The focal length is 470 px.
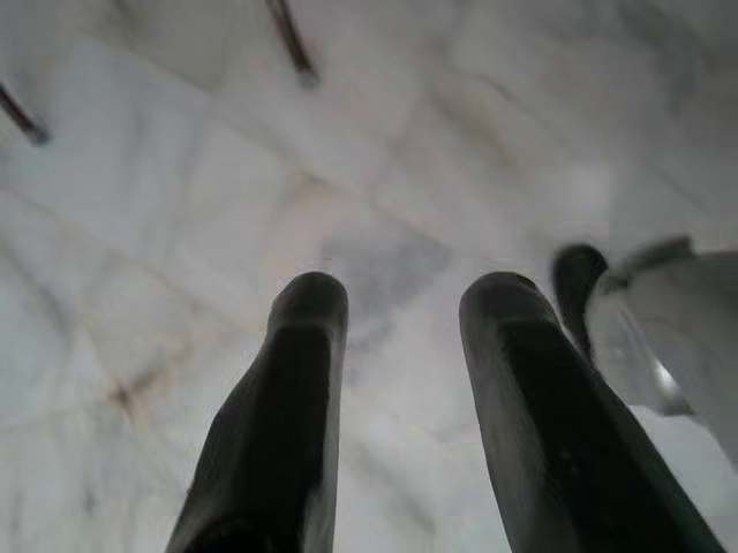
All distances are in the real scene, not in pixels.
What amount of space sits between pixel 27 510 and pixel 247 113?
2.546 feet

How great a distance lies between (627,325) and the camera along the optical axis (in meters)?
0.286

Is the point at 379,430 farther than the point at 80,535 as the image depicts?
No

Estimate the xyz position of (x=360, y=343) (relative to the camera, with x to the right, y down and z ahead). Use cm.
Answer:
(-1.5, 9.2, 63.2)

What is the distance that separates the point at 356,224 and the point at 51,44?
618 mm

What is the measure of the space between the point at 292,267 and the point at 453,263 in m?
0.215

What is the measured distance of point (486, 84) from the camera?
56.5 centimetres

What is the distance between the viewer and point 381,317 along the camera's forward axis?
622 mm

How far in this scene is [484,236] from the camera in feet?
1.911

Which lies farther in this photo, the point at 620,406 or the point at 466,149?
the point at 466,149

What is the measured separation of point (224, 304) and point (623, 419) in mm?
651

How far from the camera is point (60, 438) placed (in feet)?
2.557

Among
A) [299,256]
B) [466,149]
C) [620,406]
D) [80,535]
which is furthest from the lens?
[80,535]

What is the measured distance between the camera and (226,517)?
0.067 metres

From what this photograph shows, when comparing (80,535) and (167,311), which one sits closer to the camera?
(167,311)

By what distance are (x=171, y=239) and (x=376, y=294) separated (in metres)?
0.311

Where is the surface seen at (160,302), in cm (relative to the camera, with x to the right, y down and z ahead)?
(-31.0, 4.0, 69.7)

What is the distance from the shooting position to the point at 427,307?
607mm

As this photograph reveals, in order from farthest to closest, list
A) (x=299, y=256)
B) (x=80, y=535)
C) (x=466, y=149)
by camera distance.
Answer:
1. (x=80, y=535)
2. (x=299, y=256)
3. (x=466, y=149)

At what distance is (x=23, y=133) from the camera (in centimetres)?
75.3

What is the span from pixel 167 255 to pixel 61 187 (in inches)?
9.18

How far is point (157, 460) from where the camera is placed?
2.397 ft

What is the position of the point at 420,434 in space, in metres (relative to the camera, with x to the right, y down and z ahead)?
(0.064, 0.211, 0.627)
